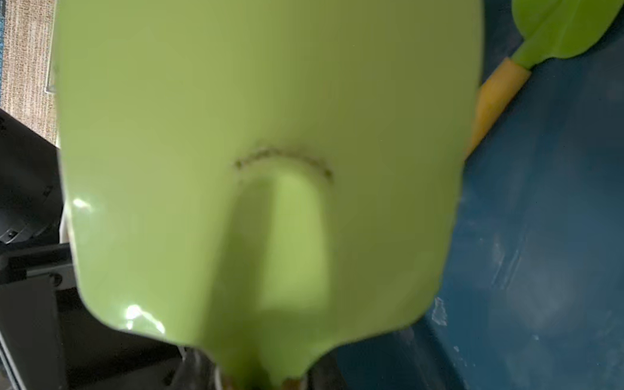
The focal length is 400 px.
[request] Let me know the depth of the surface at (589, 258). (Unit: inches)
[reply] Maybe 8.9 in.
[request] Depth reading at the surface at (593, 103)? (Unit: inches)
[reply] Around 8.9 in.
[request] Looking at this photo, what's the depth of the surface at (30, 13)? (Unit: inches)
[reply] 20.4 in or so.
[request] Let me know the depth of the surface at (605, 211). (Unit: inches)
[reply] Depth: 8.6 in.
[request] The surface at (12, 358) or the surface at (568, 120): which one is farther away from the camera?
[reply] It's the surface at (568, 120).
